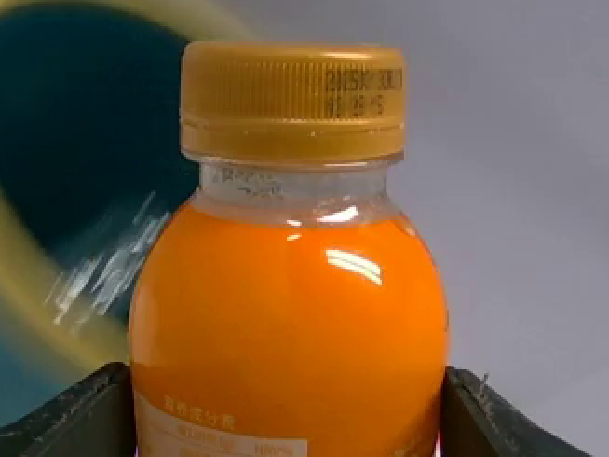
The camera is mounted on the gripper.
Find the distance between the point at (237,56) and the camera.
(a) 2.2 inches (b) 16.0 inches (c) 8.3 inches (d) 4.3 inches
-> d
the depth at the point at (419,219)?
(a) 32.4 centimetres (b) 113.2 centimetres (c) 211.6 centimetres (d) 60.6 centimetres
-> d
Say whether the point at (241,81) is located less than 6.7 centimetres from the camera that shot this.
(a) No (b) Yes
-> a
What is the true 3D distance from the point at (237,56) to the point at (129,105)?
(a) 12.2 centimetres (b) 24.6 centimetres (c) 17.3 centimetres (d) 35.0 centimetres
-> d
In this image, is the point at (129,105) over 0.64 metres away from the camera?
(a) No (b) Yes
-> a
